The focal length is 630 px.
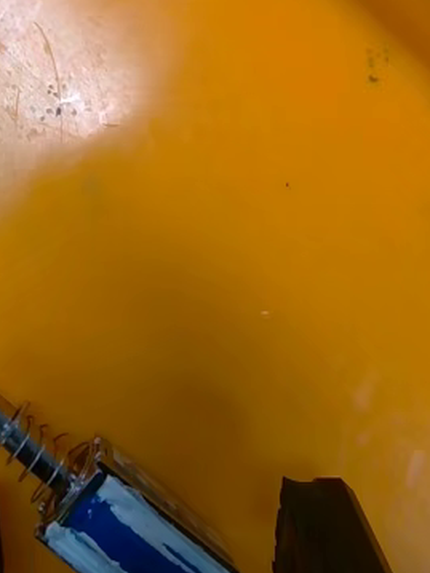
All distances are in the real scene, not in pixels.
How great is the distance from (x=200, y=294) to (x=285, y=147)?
0.100ft

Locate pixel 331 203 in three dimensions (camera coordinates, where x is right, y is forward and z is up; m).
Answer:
(0.021, 0.116, 0.015)

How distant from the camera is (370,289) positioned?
0.119 meters

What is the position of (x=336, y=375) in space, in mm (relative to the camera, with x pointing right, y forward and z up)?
(22, 119, -16)

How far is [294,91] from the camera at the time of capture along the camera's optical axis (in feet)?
0.369

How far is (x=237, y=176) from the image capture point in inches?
4.40

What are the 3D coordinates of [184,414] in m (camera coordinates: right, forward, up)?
(-0.006, 0.114, -0.022)

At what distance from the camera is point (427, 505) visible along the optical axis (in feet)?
0.411

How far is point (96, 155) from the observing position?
0.106 meters

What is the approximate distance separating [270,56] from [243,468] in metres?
0.074

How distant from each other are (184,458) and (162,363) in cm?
1.7

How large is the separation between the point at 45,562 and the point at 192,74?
89 millimetres

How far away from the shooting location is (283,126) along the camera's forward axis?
0.113m

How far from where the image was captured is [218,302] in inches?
4.47

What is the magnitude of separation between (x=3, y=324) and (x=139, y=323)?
0.023 metres

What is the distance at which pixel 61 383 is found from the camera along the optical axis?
4.30 inches

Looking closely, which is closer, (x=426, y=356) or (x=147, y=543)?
(x=147, y=543)

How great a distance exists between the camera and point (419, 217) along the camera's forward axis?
12.0 cm
